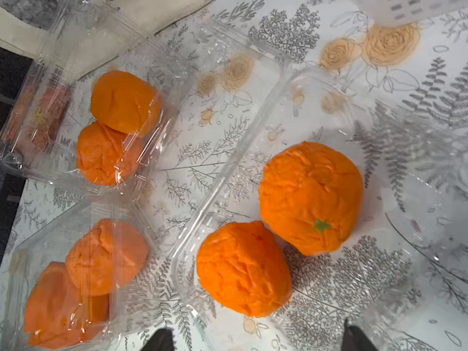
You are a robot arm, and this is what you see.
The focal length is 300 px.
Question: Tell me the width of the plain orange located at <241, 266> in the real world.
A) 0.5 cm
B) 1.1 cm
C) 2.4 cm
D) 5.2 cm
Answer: D) 5.2 cm

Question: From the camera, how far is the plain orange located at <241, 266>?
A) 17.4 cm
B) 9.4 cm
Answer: A) 17.4 cm

